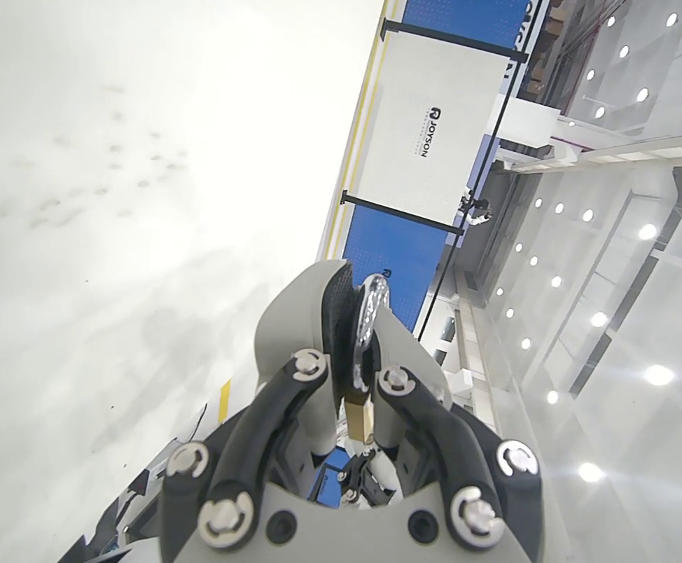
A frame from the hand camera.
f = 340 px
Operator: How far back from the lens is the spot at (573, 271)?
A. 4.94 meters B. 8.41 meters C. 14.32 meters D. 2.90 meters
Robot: A
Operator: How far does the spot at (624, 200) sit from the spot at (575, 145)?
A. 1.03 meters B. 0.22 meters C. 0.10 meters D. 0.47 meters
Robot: A
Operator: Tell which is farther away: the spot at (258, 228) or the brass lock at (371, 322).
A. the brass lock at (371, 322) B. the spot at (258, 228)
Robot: B
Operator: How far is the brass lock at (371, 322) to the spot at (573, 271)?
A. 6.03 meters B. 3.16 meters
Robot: A
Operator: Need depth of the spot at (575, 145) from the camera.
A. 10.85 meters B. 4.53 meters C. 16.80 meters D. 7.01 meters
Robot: B
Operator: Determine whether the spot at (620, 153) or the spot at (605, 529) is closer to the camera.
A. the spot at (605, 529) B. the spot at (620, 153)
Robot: A
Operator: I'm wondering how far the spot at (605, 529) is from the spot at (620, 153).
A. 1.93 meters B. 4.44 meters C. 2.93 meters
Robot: B
